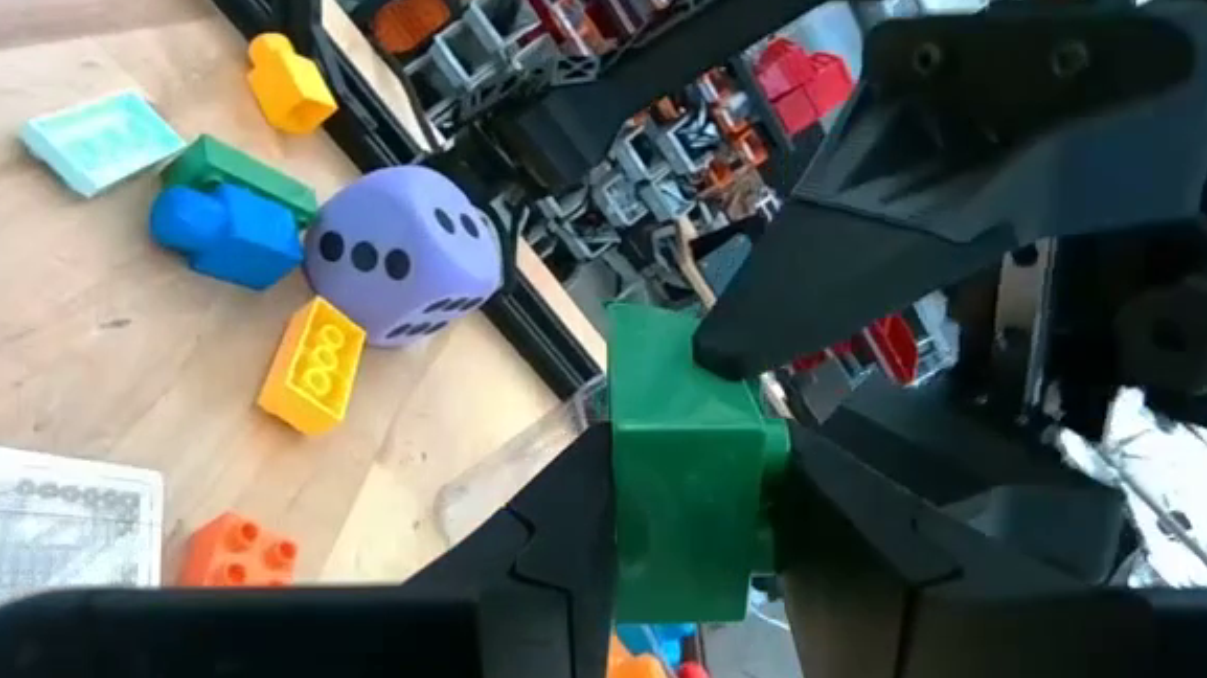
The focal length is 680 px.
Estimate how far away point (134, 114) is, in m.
0.307
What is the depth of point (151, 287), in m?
0.284
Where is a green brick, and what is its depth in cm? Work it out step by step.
Location: (685, 496)
Endpoints: (612, 463), (790, 460)
Span in pixels = √((790 − 612)² + (463 − 460)²) = 178 px
Physical span ≈ 2.4 cm
Distance = focal length × physical span ÷ span in pixels = 680 × 2.4 ÷ 178 = 9.2 cm
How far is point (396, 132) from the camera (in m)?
0.526
